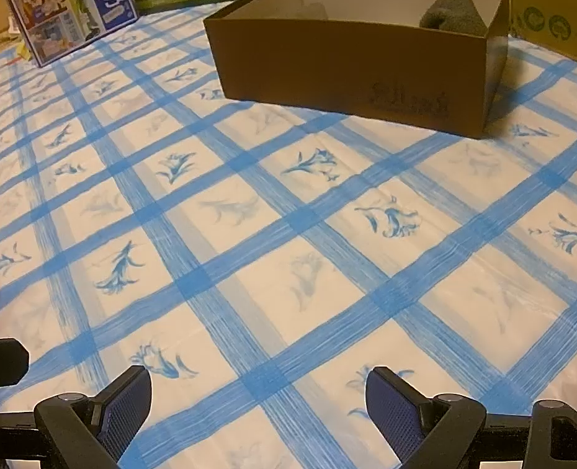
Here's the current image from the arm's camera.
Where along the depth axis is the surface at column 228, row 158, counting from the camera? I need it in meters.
0.505 m
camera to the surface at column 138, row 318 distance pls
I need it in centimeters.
36.5 cm
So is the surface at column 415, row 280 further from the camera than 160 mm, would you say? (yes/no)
yes
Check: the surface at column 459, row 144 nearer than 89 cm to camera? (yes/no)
yes
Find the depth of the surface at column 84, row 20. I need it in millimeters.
961 mm
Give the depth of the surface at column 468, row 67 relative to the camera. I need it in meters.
0.411 m
